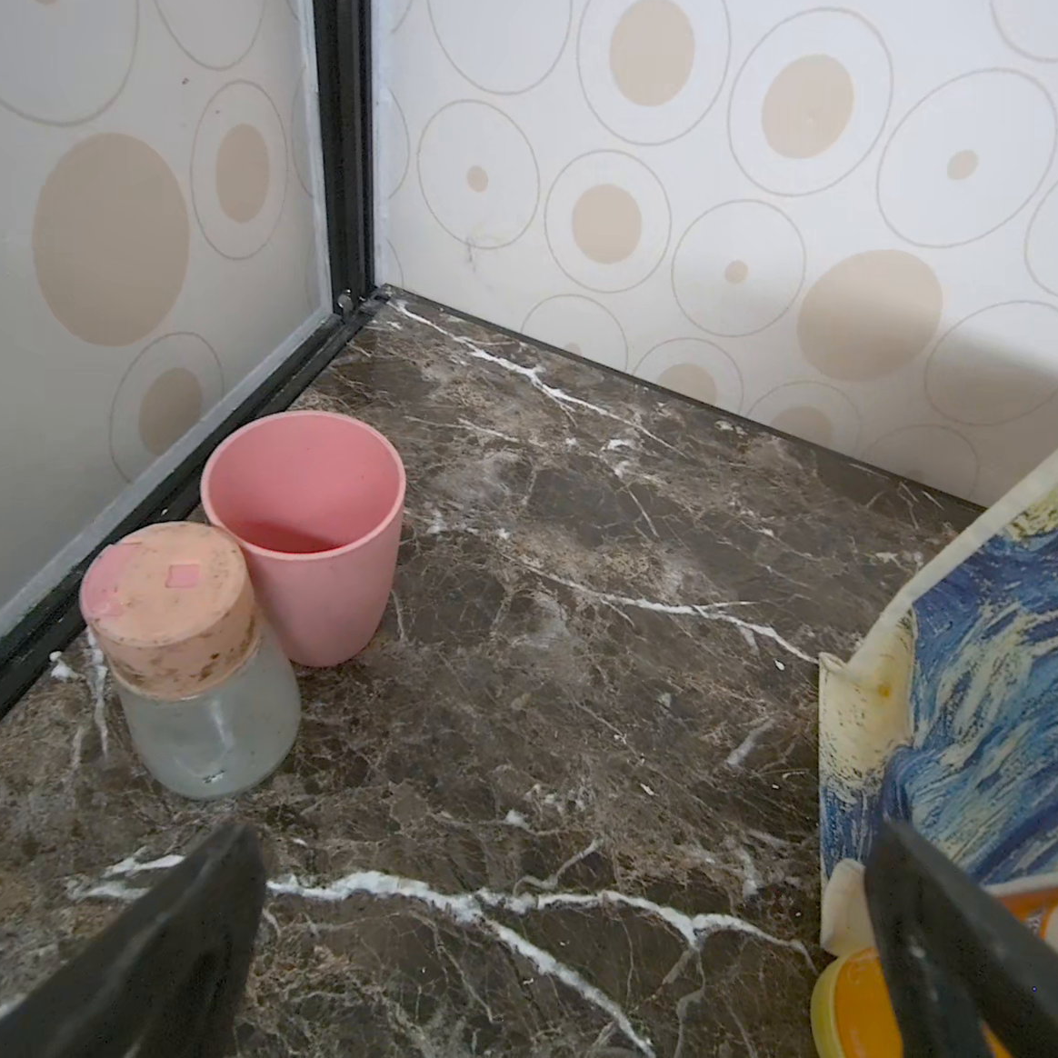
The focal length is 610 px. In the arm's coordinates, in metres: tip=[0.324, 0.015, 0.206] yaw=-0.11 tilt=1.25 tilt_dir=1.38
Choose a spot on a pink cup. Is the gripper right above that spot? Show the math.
Pink cup: at (305, 476)
Going straight down, the gripper lands at: (442, 1025)
Offset right in the picture ~ -0.096 m
Offset up in the picture ~ 0.181 m
Picture right, in the arm's axes = (cos(yaw), sin(yaw)) = (cos(-0.11), sin(-0.11)) = (0.994, -0.110)
Picture up, in the arm's axes = (-sin(yaw), cos(yaw)) = (0.110, 0.994)
Move = offset right * picture right + offset up * picture up = -0.096 * (0.994, -0.110) + 0.181 * (0.110, 0.994) = (-0.076, 0.190) m
New position = tip + move = (0.324, 0.015) + (-0.076, 0.190) = (0.248, 0.205) m
Length of the move = sqrt((-0.076)**2 + 0.190**2) = 0.205 m
Lined up (within 0.02 m)? 0.205 >= 0.02, so no
